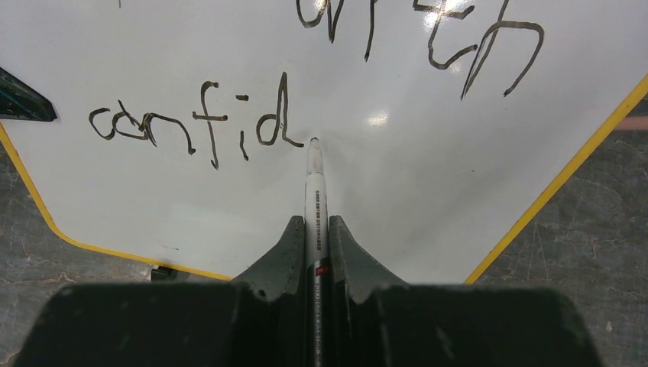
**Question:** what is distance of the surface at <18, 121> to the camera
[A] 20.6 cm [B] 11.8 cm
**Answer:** A

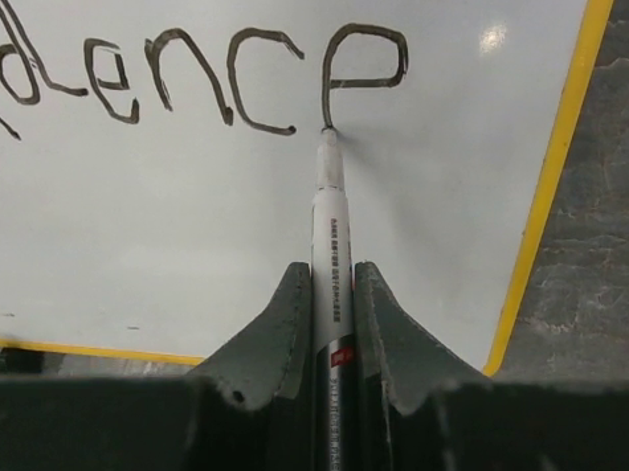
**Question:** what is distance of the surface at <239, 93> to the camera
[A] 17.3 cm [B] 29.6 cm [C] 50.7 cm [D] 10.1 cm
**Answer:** A

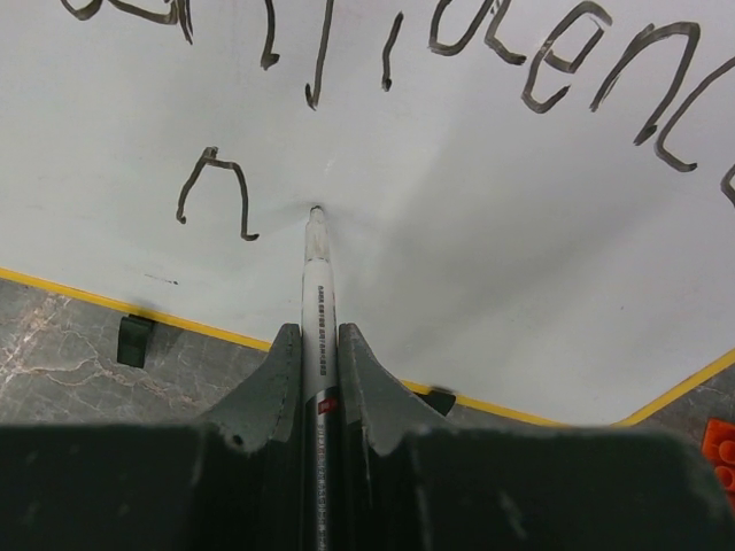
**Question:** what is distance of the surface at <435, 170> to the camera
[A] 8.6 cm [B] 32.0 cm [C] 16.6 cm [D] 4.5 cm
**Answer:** C

